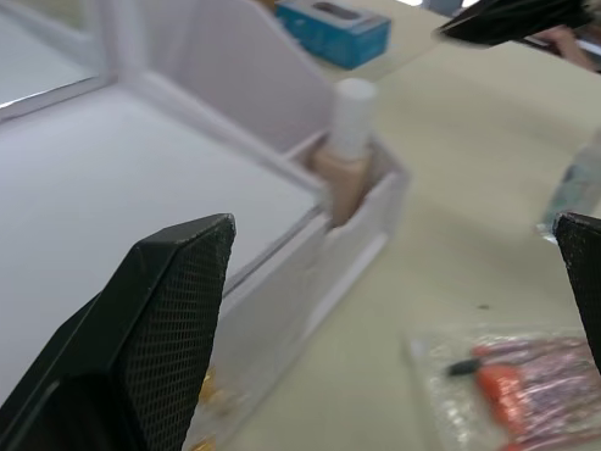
Estimate the physical length of the blue box from the picture. (Unit: m)
approx. 0.143 metres

Depth to the blue box, please. (Unit: m)
approx. 0.545 metres

